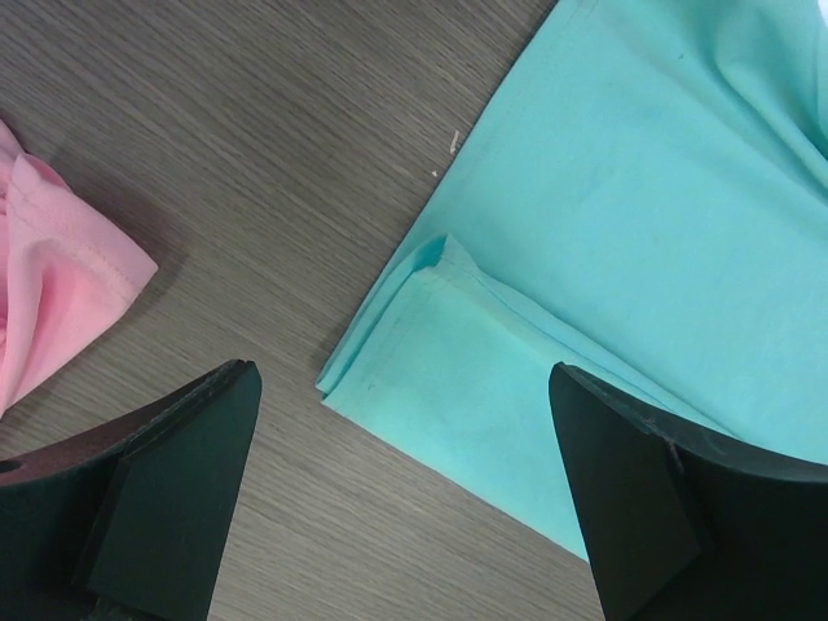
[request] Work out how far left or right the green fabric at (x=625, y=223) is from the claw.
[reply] 11.3 centimetres to the right
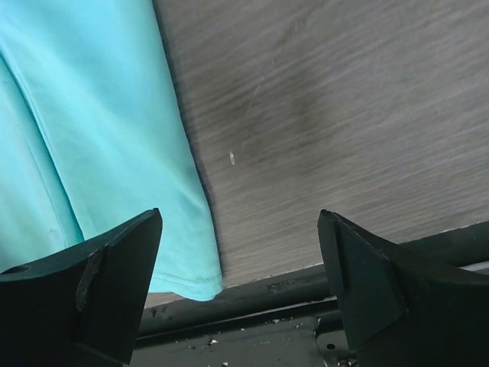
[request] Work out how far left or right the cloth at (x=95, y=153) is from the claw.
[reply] 10.3 centimetres to the left
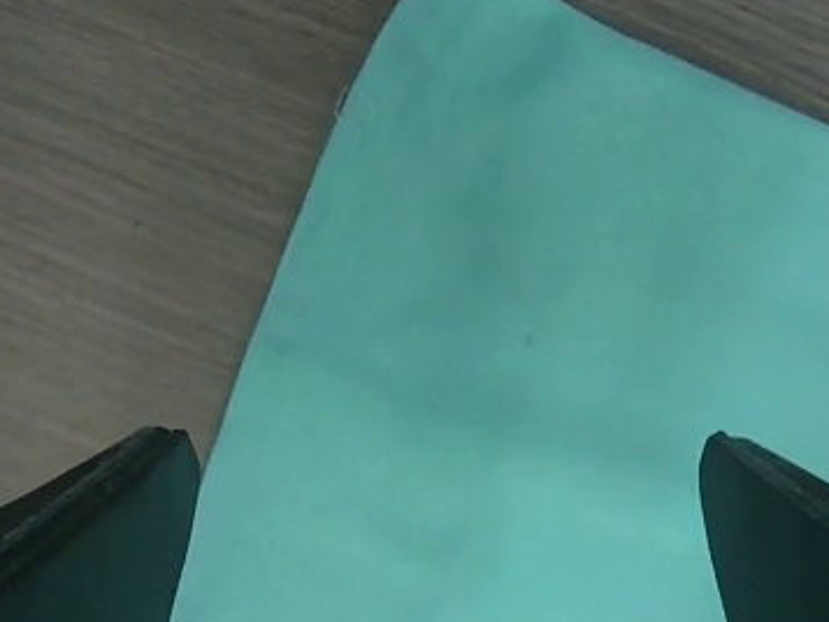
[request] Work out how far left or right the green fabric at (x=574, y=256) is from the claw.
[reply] 3.2 centimetres to the right
